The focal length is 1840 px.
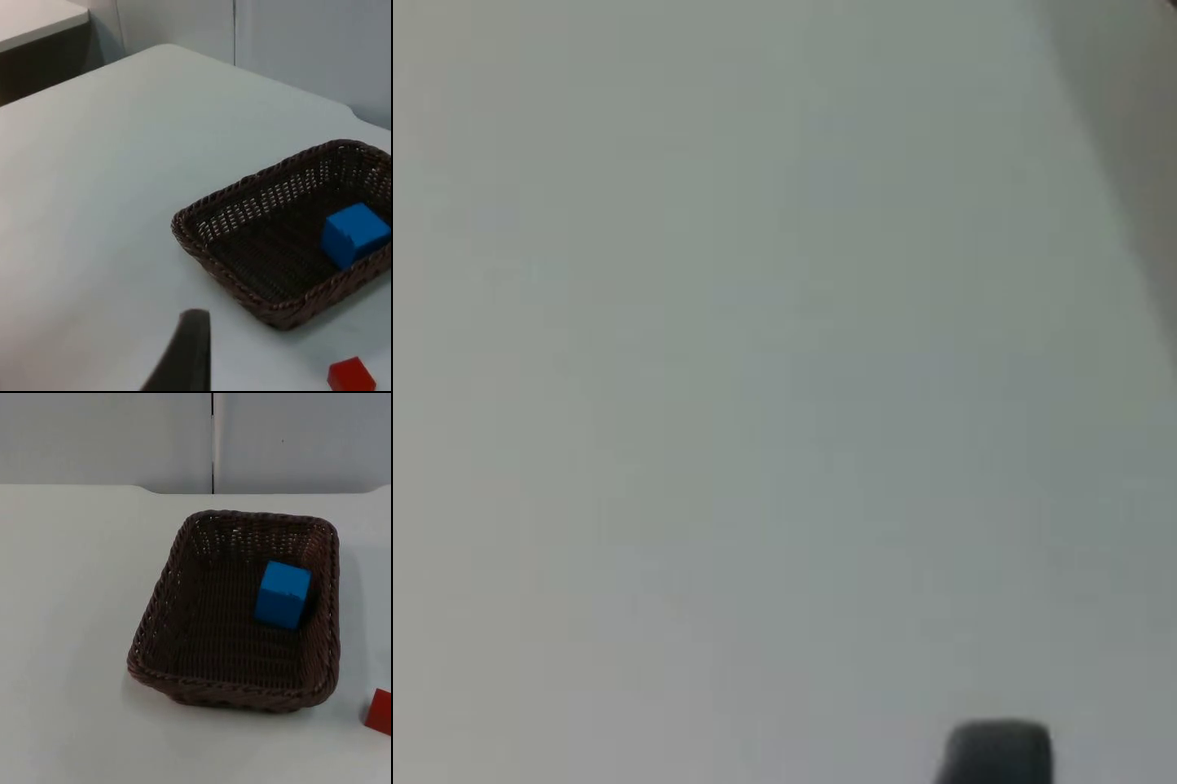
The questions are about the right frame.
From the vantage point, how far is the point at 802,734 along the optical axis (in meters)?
0.466

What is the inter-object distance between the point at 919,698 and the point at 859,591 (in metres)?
0.037

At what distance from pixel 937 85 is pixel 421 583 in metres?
0.247

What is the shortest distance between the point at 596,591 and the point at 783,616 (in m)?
0.051

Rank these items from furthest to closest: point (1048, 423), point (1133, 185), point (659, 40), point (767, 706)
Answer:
point (659, 40), point (1133, 185), point (1048, 423), point (767, 706)

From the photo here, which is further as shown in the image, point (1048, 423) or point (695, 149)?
point (695, 149)

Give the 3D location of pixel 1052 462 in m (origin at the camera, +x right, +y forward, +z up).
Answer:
(0.075, 0.515, -0.020)

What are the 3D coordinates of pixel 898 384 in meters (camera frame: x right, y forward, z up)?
(0.033, 0.541, 0.002)

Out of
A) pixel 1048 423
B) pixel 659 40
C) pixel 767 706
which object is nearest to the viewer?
pixel 767 706

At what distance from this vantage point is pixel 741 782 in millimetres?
459

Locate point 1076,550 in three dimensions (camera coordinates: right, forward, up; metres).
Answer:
(0.078, 0.494, -0.043)

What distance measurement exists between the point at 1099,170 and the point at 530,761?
0.862 feet

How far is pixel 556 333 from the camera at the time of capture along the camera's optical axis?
0.570m

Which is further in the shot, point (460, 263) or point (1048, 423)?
point (460, 263)

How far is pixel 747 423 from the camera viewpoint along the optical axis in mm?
537

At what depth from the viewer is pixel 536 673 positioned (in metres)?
0.487

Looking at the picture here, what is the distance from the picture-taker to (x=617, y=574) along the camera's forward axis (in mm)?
506

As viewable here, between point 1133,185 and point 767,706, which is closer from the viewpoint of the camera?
point 767,706

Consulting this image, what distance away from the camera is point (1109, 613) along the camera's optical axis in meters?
0.479

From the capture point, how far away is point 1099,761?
45.1 centimetres

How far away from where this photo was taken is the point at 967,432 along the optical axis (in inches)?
20.71

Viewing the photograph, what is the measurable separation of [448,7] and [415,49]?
2.5cm

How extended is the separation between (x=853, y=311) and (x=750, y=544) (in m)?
0.091
